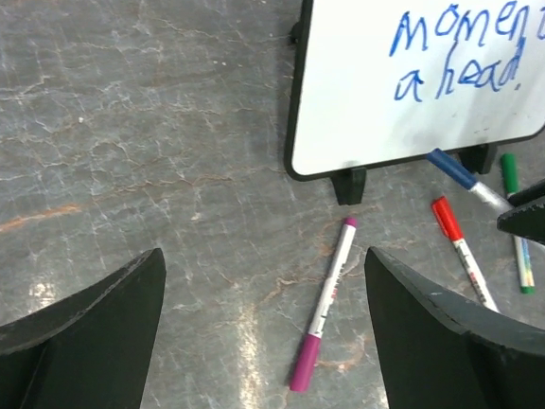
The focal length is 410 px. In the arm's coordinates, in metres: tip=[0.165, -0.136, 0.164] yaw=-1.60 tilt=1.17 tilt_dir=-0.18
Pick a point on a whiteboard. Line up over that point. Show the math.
Whiteboard: pixel (438, 62)
Spot straight below the gripper: (194, 291)
Gap right in the image ≈ 0.159 m
Gap up in the image ≈ 0.165 m
Image right, in the arm's axes = (cos(yaw), sin(yaw)) = (cos(-1.60), sin(-1.60)) = (-0.029, -1.000)
Image up, in the arm's axes = (-sin(yaw), cos(yaw)) = (1.000, -0.029)
Move = gap right × image right + gap up × image up = 0.159 × (-0.029, -1.000) + 0.165 × (1.000, -0.029) = (0.160, -0.164) m
Goal = tip + move = (0.165, -0.136) + (0.160, -0.164) = (0.325, -0.300) m
Distance to move = √(0.160² + (-0.164)²) = 0.229 m
Lined up before the move (within 0.02 m)? 0.229 ≥ 0.02, so no
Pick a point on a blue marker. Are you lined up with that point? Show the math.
Blue marker: pixel (438, 157)
Spot straight below the gripper: (194, 291)
Gap right in the image ≈ 0.178 m
Gap up in the image ≈ 0.103 m
Image right, in the arm's axes = (cos(yaw), sin(yaw)) = (cos(-1.60), sin(-1.60)) = (-0.029, -1.000)
Image up, in the arm's axes = (-sin(yaw), cos(yaw)) = (1.000, -0.029)
Move = gap right × image right + gap up × image up = 0.178 × (-0.029, -1.000) + 0.103 × (1.000, -0.029) = (0.098, -0.181) m
Goal = tip + move = (0.165, -0.136) + (0.098, -0.181) = (0.263, -0.317) m
Distance to move = √(0.098² + (-0.181)²) = 0.206 m
Lined up (within 0.02 m)? 0.206 ≥ 0.02, so no
